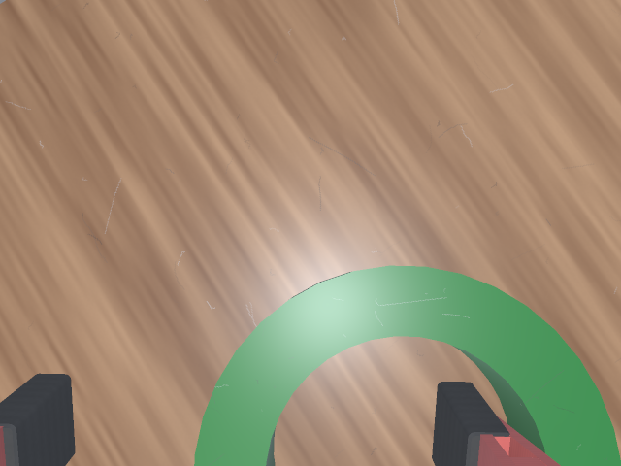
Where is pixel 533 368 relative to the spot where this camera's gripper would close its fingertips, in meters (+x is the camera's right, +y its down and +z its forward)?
(0.074, -0.007, 0.017)

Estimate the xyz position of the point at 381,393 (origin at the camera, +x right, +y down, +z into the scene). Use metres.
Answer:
(0.023, 0.052, 0.147)

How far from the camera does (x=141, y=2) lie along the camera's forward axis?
0.162 metres

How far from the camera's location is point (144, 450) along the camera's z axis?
0.479 ft

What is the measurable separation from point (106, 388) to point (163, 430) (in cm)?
2.3

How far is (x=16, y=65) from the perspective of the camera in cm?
16.0

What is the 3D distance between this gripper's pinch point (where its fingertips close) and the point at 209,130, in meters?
0.096

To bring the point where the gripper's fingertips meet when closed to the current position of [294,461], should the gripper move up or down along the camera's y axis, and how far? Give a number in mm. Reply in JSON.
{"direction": "down", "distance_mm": 30}

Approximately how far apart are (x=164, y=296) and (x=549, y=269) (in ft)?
0.421

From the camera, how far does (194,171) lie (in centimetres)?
15.5

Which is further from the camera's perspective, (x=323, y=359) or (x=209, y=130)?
(x=209, y=130)

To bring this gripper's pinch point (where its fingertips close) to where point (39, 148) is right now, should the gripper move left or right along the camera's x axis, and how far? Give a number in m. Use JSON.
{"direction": "left", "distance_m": 0.081}

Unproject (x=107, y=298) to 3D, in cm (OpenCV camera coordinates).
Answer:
(-6.8, 2.2, 15.1)

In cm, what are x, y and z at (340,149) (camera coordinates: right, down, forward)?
(1.0, -2.9, 15.5)

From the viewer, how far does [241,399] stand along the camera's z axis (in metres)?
0.124

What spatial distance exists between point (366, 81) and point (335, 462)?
5.02 inches

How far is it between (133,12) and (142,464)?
154 mm

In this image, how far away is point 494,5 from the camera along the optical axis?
160 mm

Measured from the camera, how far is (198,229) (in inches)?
6.03

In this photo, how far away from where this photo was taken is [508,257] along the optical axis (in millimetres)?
151

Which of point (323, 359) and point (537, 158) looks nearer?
point (323, 359)

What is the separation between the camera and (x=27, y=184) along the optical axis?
156 millimetres

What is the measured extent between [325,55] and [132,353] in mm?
121

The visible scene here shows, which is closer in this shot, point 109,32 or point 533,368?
point 533,368
